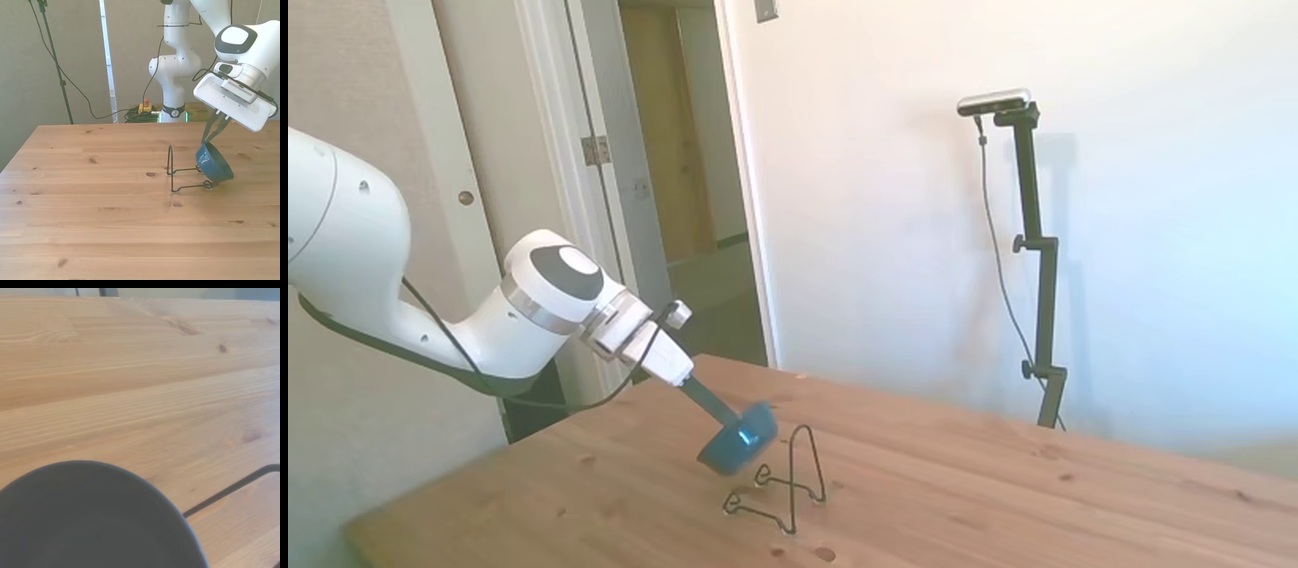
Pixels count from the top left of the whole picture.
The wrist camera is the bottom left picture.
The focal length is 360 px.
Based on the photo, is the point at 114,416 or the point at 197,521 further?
the point at 114,416

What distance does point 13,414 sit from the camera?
0.33 m

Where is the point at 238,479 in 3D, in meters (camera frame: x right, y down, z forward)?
(0.105, 0.055, 0.384)

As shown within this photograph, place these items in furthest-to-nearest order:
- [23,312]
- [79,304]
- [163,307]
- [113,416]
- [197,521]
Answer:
[163,307] → [79,304] → [23,312] → [113,416] → [197,521]

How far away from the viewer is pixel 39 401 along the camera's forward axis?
0.35 metres

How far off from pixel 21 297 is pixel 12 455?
0.23 meters

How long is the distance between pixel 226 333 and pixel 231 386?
0.430ft

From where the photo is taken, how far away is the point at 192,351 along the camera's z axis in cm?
50.6

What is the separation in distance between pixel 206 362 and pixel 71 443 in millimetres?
255

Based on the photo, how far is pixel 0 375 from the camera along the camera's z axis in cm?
34.9

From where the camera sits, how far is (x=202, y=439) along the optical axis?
0.40 m

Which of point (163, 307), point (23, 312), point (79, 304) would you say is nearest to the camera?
point (23, 312)

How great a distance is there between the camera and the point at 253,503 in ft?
1.22

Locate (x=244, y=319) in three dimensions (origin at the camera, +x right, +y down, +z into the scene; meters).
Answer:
(0.181, -0.190, 0.632)

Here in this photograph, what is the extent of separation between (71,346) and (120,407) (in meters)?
0.10

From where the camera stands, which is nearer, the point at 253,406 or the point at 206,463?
the point at 206,463

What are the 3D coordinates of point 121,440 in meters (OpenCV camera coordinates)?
(-0.018, 0.013, 0.356)

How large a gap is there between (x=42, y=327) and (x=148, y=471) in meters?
0.21

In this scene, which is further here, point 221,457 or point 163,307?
point 163,307

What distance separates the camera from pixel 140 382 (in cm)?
42.3

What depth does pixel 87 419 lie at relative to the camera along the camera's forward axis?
357 mm

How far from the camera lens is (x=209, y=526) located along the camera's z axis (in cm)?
33.3

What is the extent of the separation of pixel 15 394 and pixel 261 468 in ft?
0.91
